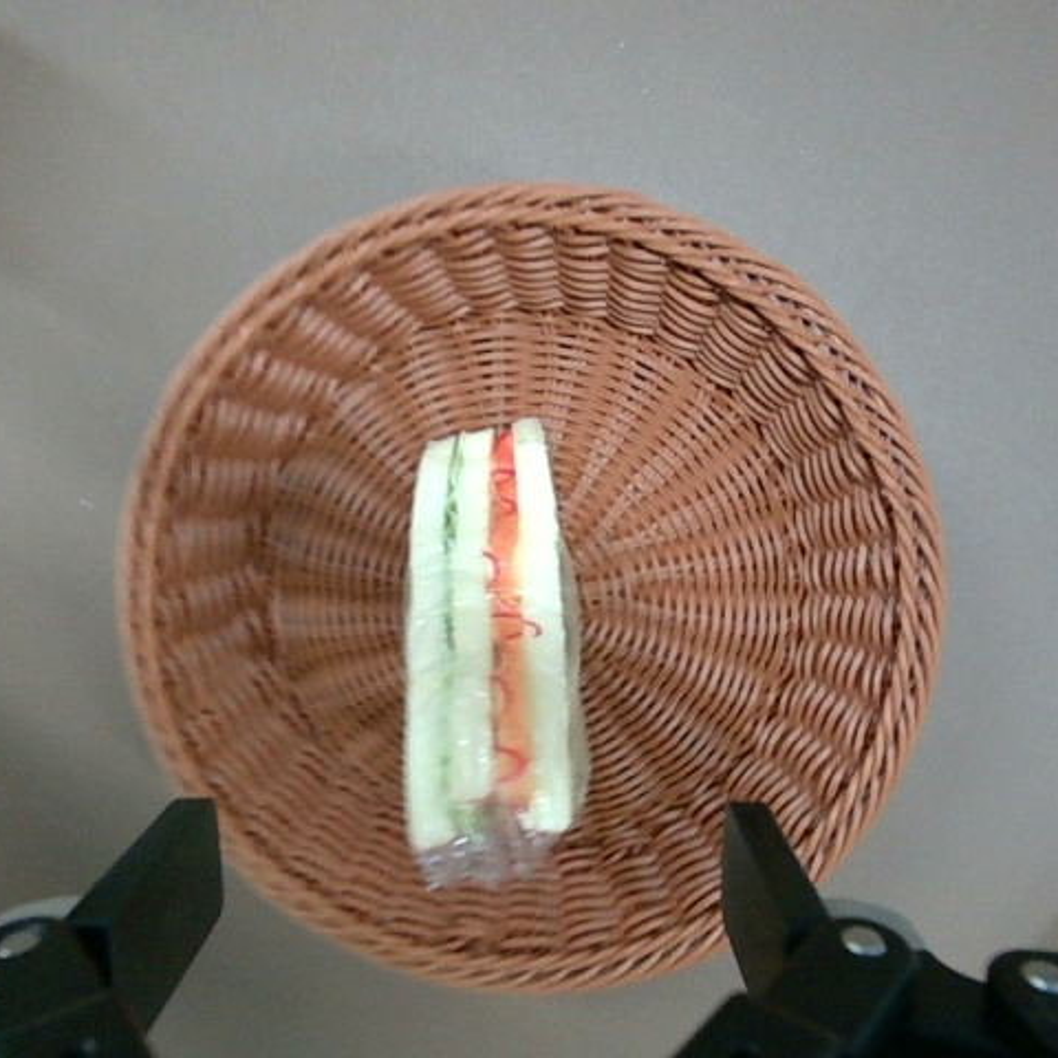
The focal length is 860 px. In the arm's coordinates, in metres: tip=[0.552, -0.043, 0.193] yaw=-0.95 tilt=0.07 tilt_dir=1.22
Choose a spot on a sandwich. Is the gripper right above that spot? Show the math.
Sandwich: at (492, 655)
Going straight down, the gripper lands at: (511, 687)
Offset right in the picture ≈ -0.006 m
Offset up in the picture ≈ 0.008 m
Picture right, in the arm's axes = (cos(yaw), sin(yaw)) = (cos(-0.95), sin(-0.95)) = (0.582, -0.813)
Picture up, in the arm's axes = (-sin(yaw), cos(yaw)) = (0.813, 0.582)
Move = offset right · picture right + offset up · picture up = -0.006 · (0.582, -0.813) + 0.008 · (0.813, 0.582) = (0.003, 0.010) m
Goal = tip + move = (0.552, -0.043) + (0.003, 0.010) = (0.555, -0.033) m
Length of the move = √(0.003² + 0.010²) = 0.010 m
Lined up (within 0.02 m)? 0.010 < 0.02, so yes
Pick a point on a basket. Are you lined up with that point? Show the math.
Basket: at (799, 441)
Going straight down, the gripper lands at: (511, 687)
Offset right in the picture ≈ 0.102 m
Offset up in the picture ≈ 0.071 m
Picture right, in the arm's axes = (cos(yaw), sin(yaw)) = (cos(-0.95), sin(-0.95)) = (0.582, -0.813)
Picture up, in the arm's axes = (-sin(yaw), cos(yaw)) = (0.813, 0.582)
Move = offset right · picture right + offset up · picture up = 0.102 · (0.582, -0.813) + 0.071 · (0.813, 0.582) = (0.117, -0.042) m
Goal = tip + move = (0.552, -0.043) + (0.117, -0.042) = (0.669, -0.085) m
Length of the move = √(0.117² + (-0.042)²) = 0.124 m
Lined up (within 0.02 m)? 0.124 ≥ 0.02, so no
